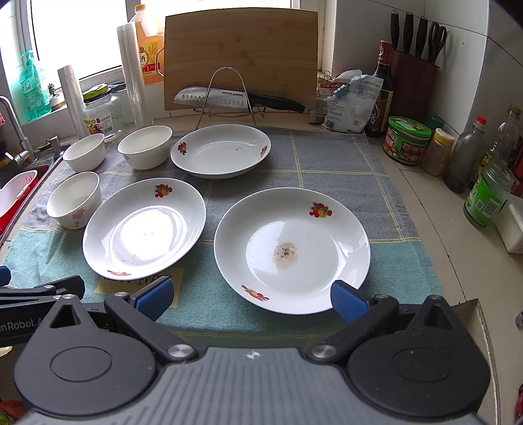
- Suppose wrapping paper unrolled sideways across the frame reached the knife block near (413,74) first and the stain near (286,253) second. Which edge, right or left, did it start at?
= right
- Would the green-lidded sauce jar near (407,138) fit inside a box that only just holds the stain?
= no
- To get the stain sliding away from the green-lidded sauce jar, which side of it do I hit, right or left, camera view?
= right
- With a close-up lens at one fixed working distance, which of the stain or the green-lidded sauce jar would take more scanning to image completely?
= the green-lidded sauce jar
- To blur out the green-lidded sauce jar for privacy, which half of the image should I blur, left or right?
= right
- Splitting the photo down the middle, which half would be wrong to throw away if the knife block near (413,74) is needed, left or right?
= right
